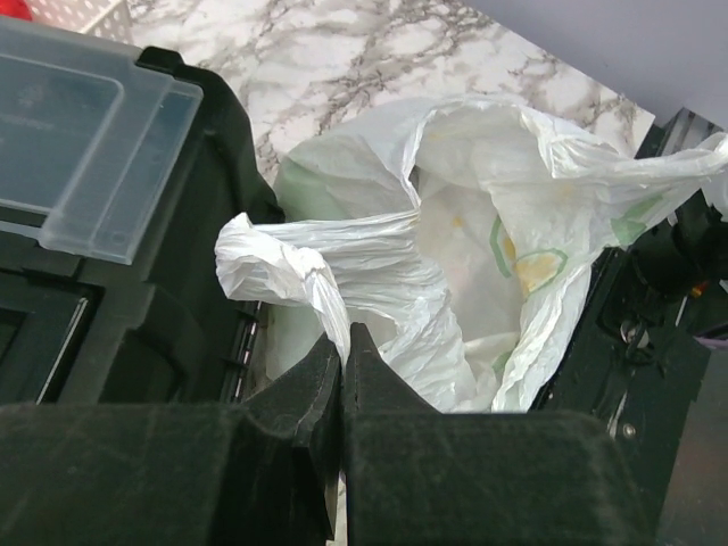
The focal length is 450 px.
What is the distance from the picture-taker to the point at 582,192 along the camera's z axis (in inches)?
11.69

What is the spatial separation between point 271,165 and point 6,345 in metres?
0.342

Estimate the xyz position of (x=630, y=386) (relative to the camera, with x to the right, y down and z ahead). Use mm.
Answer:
(251, 102, 419)

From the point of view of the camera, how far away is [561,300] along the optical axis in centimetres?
29.9

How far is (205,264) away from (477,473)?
21.3 cm

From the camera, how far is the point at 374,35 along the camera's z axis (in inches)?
23.35

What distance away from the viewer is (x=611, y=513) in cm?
2.9

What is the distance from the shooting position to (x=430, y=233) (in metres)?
0.434

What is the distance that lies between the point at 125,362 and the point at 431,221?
1.059 ft

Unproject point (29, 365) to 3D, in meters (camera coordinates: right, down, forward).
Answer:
(-0.118, 0.030, 0.154)

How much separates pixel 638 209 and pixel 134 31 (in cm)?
56.5

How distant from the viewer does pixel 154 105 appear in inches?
8.34

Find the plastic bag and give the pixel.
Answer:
(477, 217)

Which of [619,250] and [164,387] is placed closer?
[164,387]

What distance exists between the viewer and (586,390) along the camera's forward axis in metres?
0.412

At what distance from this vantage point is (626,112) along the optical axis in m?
0.613

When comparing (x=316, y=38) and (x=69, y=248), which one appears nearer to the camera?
(x=69, y=248)

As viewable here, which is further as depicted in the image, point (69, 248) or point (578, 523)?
point (69, 248)
